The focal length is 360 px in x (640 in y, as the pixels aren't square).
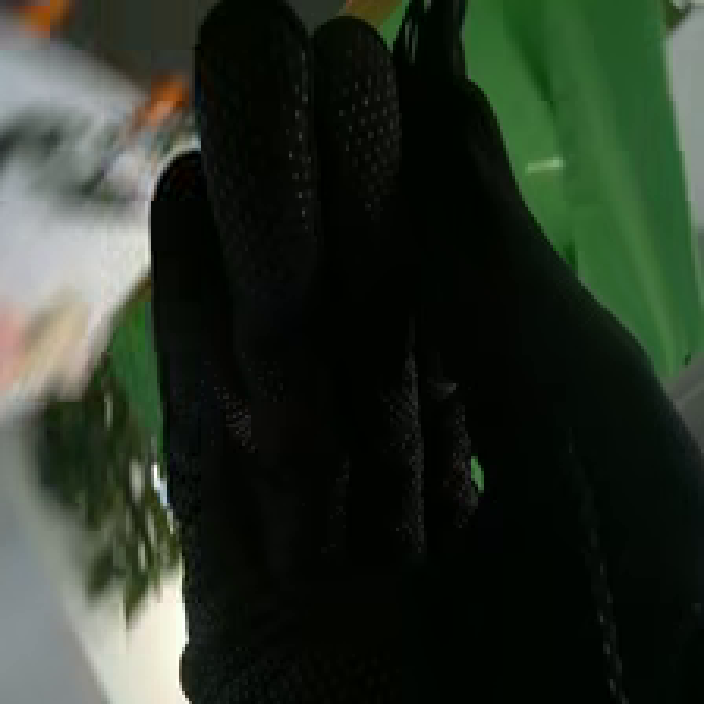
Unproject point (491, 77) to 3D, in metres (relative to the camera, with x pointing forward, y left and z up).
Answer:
(1.182, -0.457, 0.514)

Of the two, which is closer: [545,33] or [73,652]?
[545,33]

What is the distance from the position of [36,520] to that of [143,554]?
69.6 centimetres

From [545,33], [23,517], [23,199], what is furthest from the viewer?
[23,517]

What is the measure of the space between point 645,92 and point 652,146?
0.108 meters

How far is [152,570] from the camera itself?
9.407ft

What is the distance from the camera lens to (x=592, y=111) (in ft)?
3.920

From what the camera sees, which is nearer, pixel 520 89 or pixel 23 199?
pixel 23 199

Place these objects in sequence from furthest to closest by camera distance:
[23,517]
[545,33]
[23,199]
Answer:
1. [23,517]
2. [545,33]
3. [23,199]

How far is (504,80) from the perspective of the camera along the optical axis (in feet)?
3.884

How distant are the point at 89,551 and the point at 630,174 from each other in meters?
3.541

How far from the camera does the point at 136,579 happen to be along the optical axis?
2802mm

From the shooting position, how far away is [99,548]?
8.952ft

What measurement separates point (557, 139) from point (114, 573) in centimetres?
332.1

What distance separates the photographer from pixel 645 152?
4.009 feet

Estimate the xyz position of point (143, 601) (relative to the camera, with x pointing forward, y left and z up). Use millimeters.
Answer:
(2821, 1701, -1137)

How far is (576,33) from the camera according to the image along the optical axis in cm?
114.1

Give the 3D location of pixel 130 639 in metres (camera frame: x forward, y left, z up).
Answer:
(2.749, 1.758, -1.275)

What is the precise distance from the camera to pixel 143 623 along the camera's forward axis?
2.809 metres

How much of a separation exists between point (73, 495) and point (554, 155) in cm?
330.3

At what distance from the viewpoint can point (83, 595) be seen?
261.1cm

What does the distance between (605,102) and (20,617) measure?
3.688 metres
